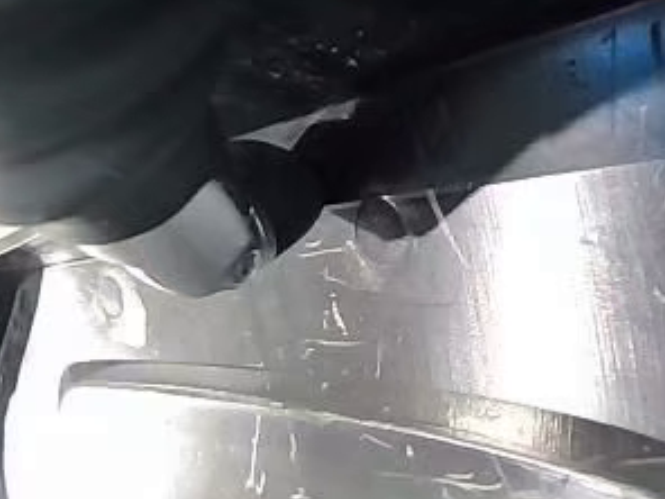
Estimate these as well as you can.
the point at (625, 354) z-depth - 86 millimeters
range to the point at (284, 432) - 128 millimeters
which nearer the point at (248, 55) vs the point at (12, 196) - The point at (12, 196)
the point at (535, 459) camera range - 97 millimeters
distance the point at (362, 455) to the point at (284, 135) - 55 millimeters
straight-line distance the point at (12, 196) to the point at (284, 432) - 66 millimeters
